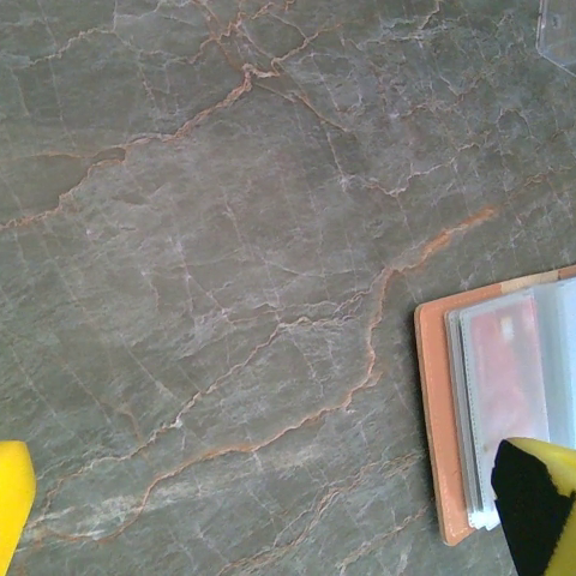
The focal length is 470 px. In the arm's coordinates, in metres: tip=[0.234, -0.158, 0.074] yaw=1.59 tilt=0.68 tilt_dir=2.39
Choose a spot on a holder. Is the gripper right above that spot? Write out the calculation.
Holder: at (431, 409)
Spot straight below the gripper: (162, 402)
Gap right in the image ≈ 0.111 m
Gap up in the image ≈ -0.014 m
Image right, in the arm's axes = (cos(yaw), sin(yaw)) = (cos(1.59), sin(1.59)) = (-0.019, 1.000)
Image up, in the arm's axes = (-sin(yaw), cos(yaw)) = (-1.000, -0.019)
Move = gap right × image right + gap up × image up = 0.111 × (-0.019, 1.000) + (-0.014) × (-1.000, -0.019) = (0.012, 0.111) m
New position = tip + move = (0.234, -0.158) + (0.012, 0.111) = (0.246, -0.047) m
Length of the move = √(0.012² + 0.111²) = 0.112 m
Lined up (within 0.02 m)? 0.112 ≥ 0.02, so no
